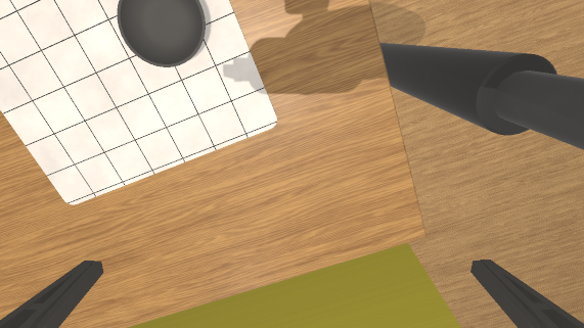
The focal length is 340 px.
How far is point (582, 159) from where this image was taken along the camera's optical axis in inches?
56.97

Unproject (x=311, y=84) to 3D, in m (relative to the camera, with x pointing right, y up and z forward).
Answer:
(0.022, 0.091, 0.382)

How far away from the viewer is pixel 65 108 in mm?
377

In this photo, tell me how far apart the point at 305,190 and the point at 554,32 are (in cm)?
135.4

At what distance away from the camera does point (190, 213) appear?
1.426ft

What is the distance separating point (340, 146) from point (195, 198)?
0.637ft

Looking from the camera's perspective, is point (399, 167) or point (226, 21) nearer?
point (226, 21)

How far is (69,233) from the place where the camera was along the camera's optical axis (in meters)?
0.438

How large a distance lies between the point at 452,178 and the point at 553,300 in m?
0.918

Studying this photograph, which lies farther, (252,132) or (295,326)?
(295,326)

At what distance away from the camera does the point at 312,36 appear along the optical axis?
0.364 meters

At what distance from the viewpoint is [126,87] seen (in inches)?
14.64

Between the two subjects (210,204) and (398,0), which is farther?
(398,0)

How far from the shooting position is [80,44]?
0.353 metres

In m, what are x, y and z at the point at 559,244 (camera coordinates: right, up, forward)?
(1.237, -0.373, 1.599)

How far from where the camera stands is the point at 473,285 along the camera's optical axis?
1.665m

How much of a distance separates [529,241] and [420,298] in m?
1.359
